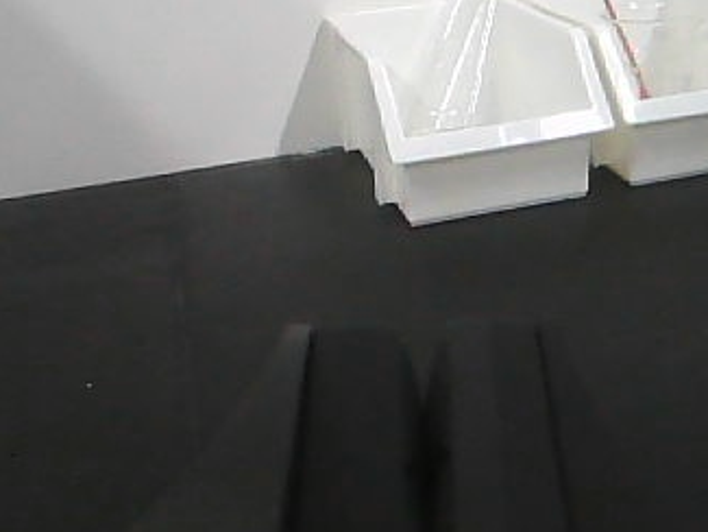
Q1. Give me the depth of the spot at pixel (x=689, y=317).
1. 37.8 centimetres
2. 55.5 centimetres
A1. 2. 55.5 centimetres

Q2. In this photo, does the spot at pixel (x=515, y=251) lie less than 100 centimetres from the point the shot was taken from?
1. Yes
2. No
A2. 1. Yes

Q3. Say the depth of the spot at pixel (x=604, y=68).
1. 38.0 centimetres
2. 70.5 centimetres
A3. 2. 70.5 centimetres

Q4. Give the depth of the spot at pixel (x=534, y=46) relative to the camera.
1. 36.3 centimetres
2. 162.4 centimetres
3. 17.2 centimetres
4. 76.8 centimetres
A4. 4. 76.8 centimetres

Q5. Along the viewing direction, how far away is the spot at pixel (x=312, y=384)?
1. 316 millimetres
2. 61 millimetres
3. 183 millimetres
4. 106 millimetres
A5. 4. 106 millimetres

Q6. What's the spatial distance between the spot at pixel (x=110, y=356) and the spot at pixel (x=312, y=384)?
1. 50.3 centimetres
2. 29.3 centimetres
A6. 1. 50.3 centimetres

